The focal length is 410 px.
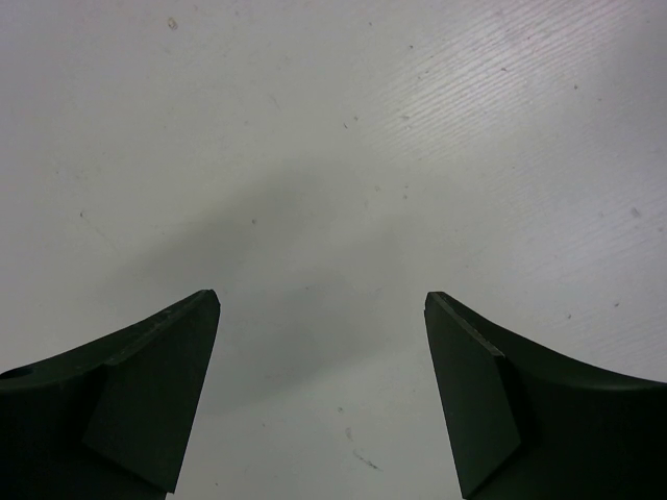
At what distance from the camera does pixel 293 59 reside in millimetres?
247

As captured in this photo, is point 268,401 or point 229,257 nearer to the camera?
point 229,257

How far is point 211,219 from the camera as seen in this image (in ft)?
0.904

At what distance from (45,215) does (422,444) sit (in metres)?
0.321

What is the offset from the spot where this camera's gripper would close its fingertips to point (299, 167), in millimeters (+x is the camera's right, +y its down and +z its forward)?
(-18, -73, 113)

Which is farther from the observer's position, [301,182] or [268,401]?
[268,401]

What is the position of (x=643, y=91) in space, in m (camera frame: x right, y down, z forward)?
(0.180, -0.097, 0.236)

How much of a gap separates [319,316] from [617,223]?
0.203 metres

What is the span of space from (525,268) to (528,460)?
0.216m

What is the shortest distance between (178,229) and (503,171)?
0.713 feet

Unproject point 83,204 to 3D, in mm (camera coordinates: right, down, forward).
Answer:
(-175, -35, 280)

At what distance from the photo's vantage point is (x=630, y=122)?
0.241 m

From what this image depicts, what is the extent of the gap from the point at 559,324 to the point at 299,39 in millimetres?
250

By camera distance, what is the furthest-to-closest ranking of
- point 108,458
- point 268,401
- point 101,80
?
point 268,401 > point 101,80 > point 108,458

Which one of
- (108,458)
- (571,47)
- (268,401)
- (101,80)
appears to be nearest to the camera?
(108,458)

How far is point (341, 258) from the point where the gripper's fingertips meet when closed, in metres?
0.127

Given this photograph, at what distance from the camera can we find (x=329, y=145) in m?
0.258

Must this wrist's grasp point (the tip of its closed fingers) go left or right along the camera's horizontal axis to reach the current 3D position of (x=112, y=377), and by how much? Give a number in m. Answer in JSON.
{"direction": "left", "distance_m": 0.039}

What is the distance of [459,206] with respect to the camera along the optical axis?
0.261 meters

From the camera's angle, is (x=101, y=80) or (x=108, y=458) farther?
(x=101, y=80)

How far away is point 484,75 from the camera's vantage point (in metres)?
0.241

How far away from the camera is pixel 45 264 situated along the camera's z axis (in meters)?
0.294

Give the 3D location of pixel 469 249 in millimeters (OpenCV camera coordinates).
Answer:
(87, -4, 267)

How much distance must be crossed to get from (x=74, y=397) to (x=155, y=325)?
0.038m

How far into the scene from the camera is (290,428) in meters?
0.311

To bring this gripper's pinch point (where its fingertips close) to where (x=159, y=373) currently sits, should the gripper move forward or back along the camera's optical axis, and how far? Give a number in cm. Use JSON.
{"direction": "back", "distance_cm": 4.7}

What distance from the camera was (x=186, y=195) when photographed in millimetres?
273
